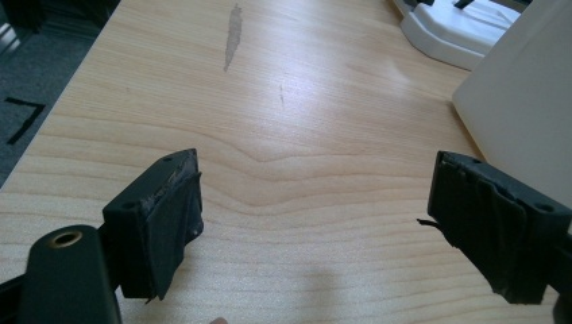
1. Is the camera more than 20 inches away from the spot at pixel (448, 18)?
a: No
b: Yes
a
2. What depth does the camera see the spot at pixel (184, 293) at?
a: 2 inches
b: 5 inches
b
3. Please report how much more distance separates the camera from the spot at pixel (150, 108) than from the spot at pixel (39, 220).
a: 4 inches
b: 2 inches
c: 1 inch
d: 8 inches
b
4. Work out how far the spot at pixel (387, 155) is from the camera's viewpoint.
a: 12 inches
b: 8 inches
b
